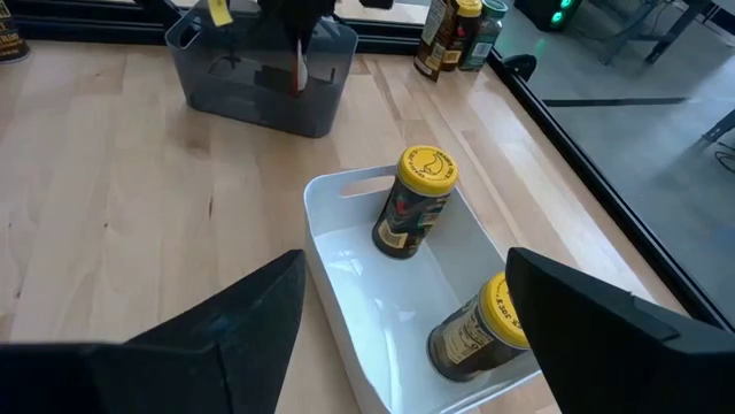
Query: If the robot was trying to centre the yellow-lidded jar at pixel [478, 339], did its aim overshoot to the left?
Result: yes
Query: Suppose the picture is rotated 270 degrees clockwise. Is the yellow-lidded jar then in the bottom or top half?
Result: top
